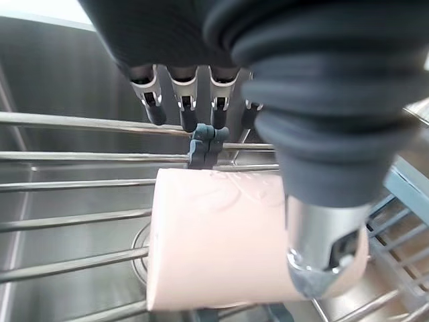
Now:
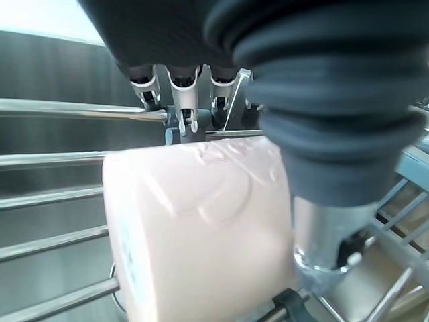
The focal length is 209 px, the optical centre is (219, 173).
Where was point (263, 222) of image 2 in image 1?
[246, 263]
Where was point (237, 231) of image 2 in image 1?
[225, 268]
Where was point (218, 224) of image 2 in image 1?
[211, 261]
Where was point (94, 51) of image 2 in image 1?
hidden
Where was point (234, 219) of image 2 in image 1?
[224, 258]
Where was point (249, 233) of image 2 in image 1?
[234, 271]
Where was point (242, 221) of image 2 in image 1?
[230, 261]
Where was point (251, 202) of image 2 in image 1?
[239, 247]
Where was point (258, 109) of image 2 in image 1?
on the gripper
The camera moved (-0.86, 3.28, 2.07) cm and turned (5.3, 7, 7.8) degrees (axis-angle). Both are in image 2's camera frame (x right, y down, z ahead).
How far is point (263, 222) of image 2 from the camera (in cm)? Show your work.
In image 1: (246, 263)
Lens distortion: small
With the camera's turn undone = (246, 263) rotated by (-5.3, -7, -7.8) degrees = (235, 283)
Shift in y = 283 − 222 = 61 px
Pixels from centre = 283 − 173 = 110 px
Depth = (focal length × move down − pixels from centre × move ahead) / shift = (209 × 3.28 − 110 × 2.07) / 61 = (685.52 − 227.7) / 61 = 457.82 / 61 = 7.5 cm
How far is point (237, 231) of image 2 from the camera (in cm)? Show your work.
In image 1: (225, 268)
Lens distortion: small
With the camera's turn undone = (225, 268) rotated by (-5.3, -7, -7.8) degrees = (214, 292)
Shift in y = 292 − 231 = 61 px
Pixels from centre = 292 − 173 = 119 px
Depth = (focal length × move down − pixels from centre × move ahead) / shift = (209 × 3.28 − 119 × 2.07) / 61 = (685.52 − 246.33) / 61 = 439.19 / 61 = 7.2 cm
